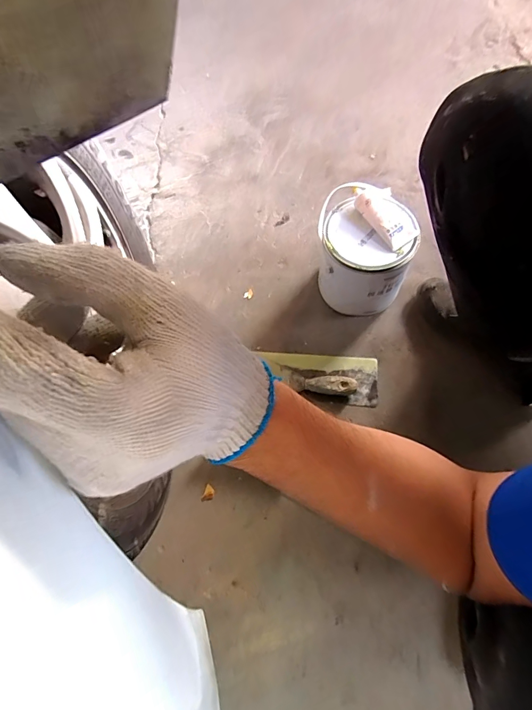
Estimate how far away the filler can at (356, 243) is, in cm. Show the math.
Endpoints: (362, 182), (362, 316)
Physical size ~ 24.3 cm
Size in the image = 316 - 182 = 134 px
Focal length ~ 380 px
Depth = focal length * physical size / size in the image = 380 * 24.3 / 134 = 68.9 cm
